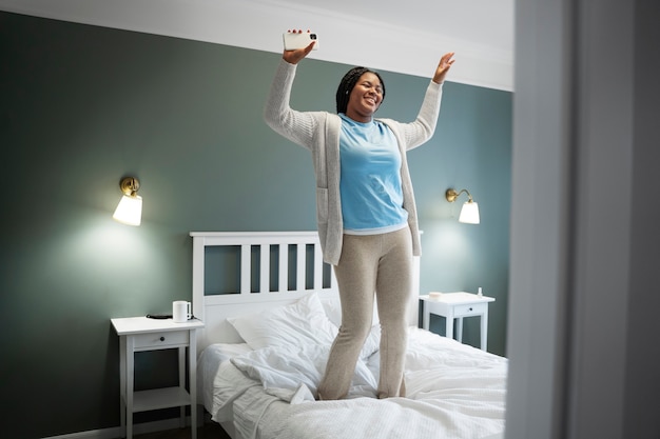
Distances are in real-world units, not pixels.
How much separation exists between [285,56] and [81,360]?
1981 mm

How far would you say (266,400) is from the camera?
1882 mm

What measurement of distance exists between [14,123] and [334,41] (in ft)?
6.21

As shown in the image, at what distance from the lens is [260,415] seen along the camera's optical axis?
183cm

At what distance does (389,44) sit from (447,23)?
40 centimetres

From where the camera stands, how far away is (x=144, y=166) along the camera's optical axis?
2.84m

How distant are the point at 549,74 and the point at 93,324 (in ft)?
9.03

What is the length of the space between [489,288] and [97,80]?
3.09 meters

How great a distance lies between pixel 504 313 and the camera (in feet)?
13.7

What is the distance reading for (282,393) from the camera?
187cm

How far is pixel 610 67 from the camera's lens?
468 mm

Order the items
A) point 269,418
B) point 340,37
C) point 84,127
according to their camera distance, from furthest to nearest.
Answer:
point 340,37 > point 84,127 > point 269,418

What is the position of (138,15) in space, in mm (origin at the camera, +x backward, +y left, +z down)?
(-2805, 1035, -1107)

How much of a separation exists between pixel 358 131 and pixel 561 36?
5.22 ft

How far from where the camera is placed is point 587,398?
0.47 meters

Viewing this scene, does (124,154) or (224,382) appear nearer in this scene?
(224,382)

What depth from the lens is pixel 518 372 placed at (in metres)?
0.51

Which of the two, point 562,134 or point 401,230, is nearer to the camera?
point 562,134

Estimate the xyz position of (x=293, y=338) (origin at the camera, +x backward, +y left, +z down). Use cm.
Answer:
(-267, 19, 61)

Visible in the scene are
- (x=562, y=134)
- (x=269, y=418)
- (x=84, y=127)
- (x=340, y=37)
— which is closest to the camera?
(x=562, y=134)

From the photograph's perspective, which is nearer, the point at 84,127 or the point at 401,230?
the point at 401,230

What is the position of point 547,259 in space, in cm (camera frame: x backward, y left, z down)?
(-48, -20, 4)

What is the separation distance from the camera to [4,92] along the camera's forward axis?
2557 millimetres
